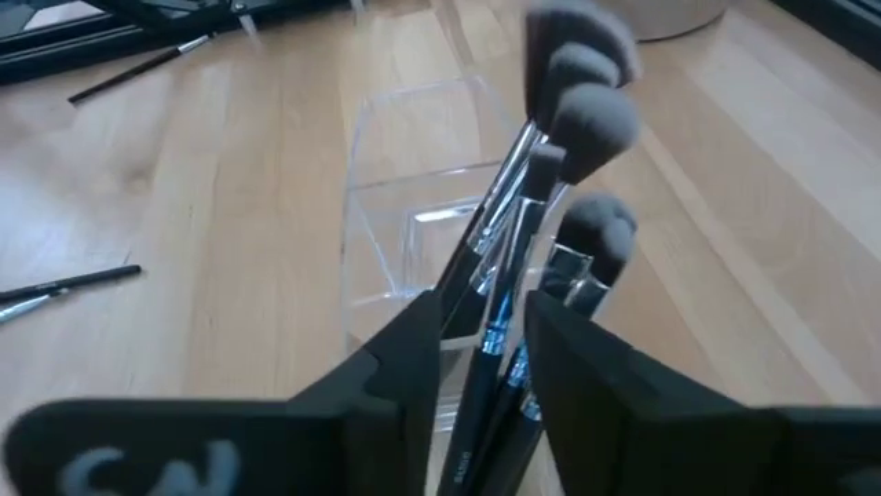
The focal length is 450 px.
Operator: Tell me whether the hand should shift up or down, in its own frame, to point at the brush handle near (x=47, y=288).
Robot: Down
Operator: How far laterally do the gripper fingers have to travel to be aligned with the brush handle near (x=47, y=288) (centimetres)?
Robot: 27.0 centimeters to the left
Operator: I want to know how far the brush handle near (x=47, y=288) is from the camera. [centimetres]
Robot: Around 29.1 centimeters
